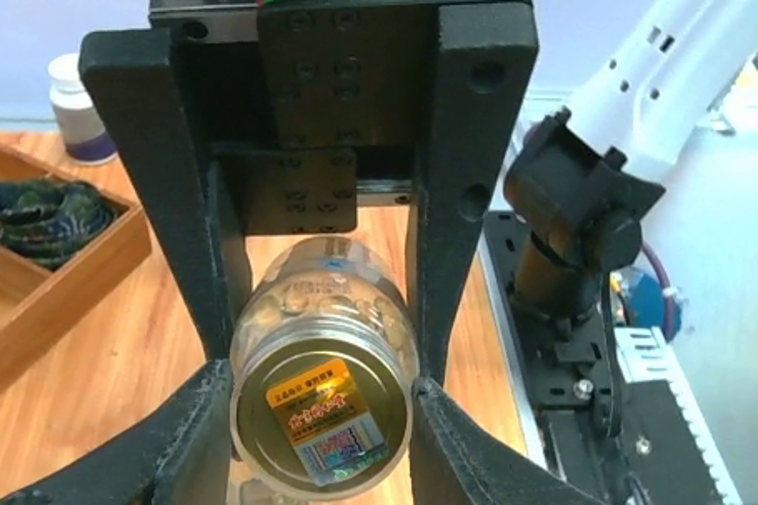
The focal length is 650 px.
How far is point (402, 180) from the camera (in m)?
0.21
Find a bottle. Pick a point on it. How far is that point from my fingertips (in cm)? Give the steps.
Where the fingertips would meet: pixel (323, 385), depth ≈ 14.9 cm
Bottle: pixel (85, 135), depth ≈ 57.6 cm
Ahead = object depth - fingertip depth = 57.6 - 14.9 = 42.7 cm
Right of the fingertips ≈ -21.4 cm
Down from the fingertips ≈ -16.8 cm
Total distance = √(ahead² + right² + down²) = √(42.7² + (-21.4)² + (-16.8)²) = 50.6 cm
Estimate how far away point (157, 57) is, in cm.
13.6
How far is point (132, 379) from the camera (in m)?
0.45
